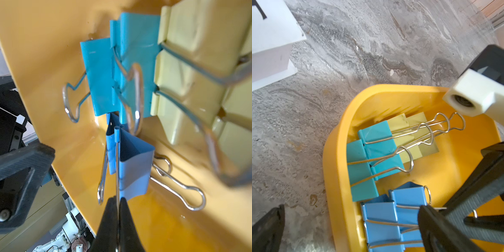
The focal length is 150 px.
Say which is more distant from the camera: the spot at (x=280, y=72) or the spot at (x=277, y=34).
the spot at (x=280, y=72)
Find the depth of the spot at (x=389, y=149).
about 142 mm
Which is nearest the camera out of the spot at (x=401, y=128) and the spot at (x=302, y=233)?
the spot at (x=302, y=233)
Tell me the distance from the viewpoint to the spot at (x=458, y=65).
about 364 mm
